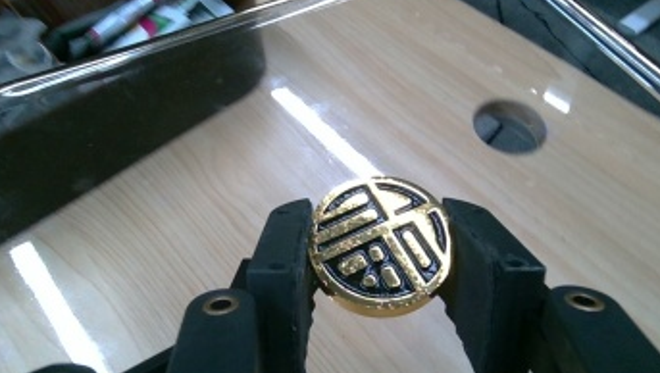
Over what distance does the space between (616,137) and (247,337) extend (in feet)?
1.001

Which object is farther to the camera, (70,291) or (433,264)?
(70,291)

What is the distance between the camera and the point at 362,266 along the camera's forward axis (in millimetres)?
90

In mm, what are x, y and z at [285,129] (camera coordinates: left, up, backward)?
(30, 38, -285)

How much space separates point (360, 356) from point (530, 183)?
15.0 cm

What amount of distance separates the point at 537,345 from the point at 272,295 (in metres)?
0.046

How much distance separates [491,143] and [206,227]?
0.625 ft

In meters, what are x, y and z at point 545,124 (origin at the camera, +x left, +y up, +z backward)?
(-0.149, 0.043, -0.286)

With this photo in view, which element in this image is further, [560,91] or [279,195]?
[560,91]

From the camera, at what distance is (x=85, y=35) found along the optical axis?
0.266 m

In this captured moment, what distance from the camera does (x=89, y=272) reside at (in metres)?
0.231

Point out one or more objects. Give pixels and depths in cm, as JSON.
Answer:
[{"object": "lid", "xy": [174, 193], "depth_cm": 25.8}]

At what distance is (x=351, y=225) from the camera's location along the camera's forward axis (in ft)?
0.315

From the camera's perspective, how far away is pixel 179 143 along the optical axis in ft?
0.916

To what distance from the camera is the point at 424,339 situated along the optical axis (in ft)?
0.686

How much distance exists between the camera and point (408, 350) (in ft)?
0.677

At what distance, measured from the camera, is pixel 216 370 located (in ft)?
0.178

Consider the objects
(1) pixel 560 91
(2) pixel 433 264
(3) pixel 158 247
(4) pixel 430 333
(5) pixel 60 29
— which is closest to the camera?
(2) pixel 433 264
